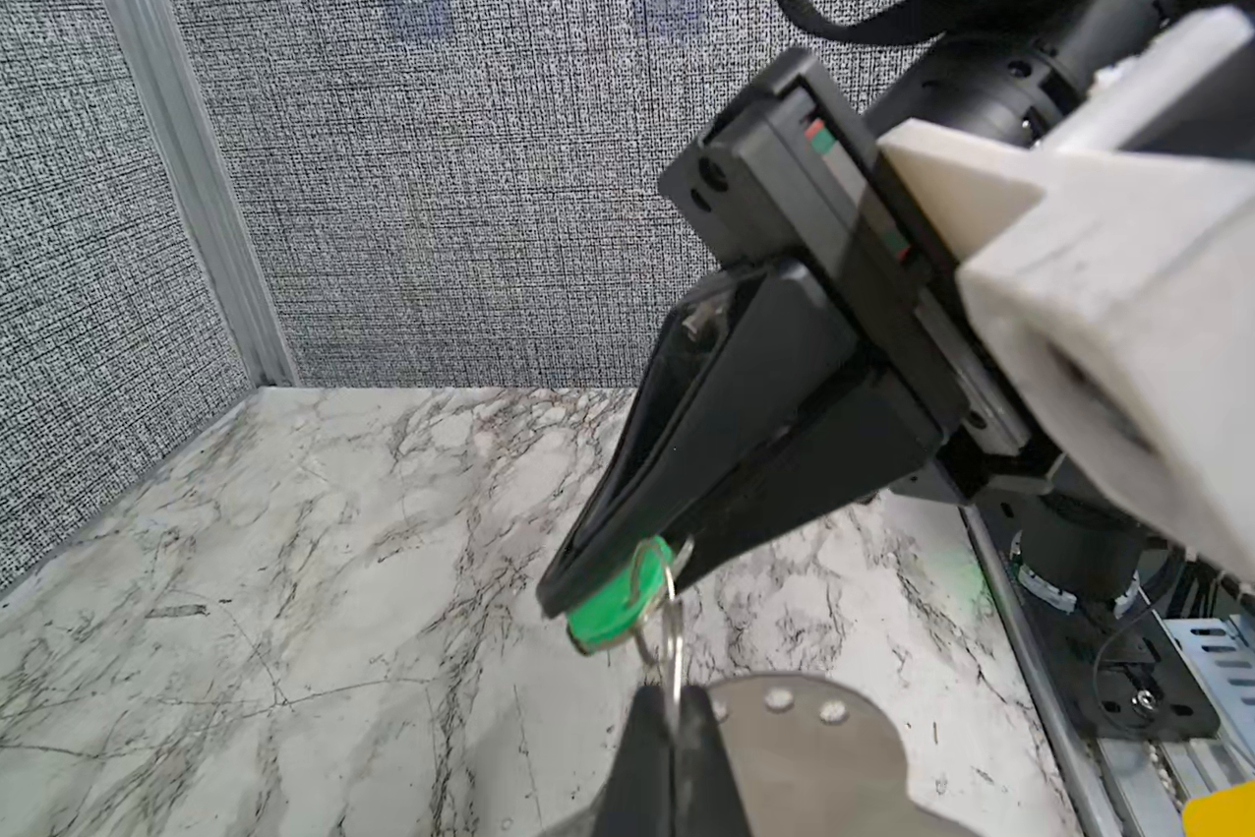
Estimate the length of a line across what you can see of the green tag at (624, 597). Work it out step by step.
Actual span ~ 2.4 cm
Opposite edges: (576, 644), (672, 551)
Span in pixels = sqrt((672 - 576)**2 + (644 - 551)**2) = 134 px
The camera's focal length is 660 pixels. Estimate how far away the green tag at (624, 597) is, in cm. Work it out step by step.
Depth = focal length * actual span / span in pixels = 660 * 2.4 / 134 = 11.8 cm
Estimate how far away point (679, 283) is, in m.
0.700
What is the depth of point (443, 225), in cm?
70.4
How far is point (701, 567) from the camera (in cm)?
12.8
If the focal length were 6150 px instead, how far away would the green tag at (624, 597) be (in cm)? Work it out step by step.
Depth = focal length * actual span / span in pixels = 6150 * 2.4 / 134 = 110.1 cm
